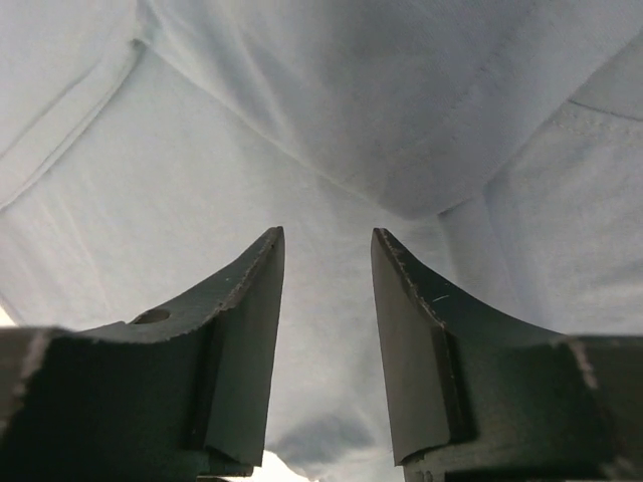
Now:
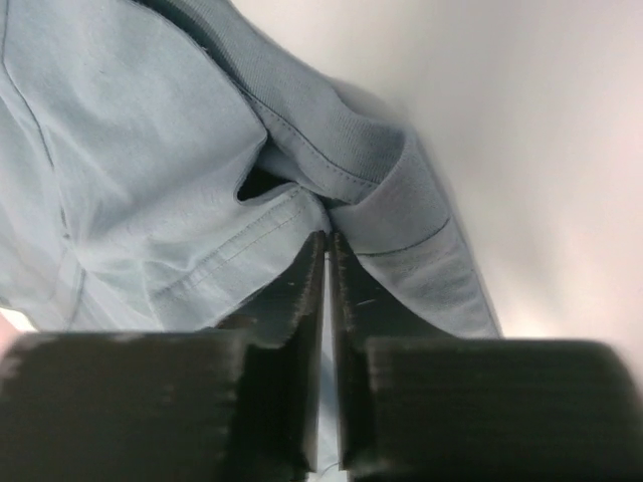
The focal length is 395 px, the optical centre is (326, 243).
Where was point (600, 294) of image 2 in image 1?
out of view
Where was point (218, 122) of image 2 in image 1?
out of view
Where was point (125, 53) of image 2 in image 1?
out of view
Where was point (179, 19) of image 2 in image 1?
out of view
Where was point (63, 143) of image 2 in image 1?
out of view
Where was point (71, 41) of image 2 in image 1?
out of view
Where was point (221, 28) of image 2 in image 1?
out of view
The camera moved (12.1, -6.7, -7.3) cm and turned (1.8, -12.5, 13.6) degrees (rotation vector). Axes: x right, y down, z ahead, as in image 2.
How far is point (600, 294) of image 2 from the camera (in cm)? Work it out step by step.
Match in image 1: out of view, so can't triangulate
Estimated depth ≈ 11.1 cm
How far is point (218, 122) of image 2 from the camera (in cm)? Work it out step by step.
Match in image 1: out of view, so can't triangulate
Estimated depth ≈ 14.4 cm
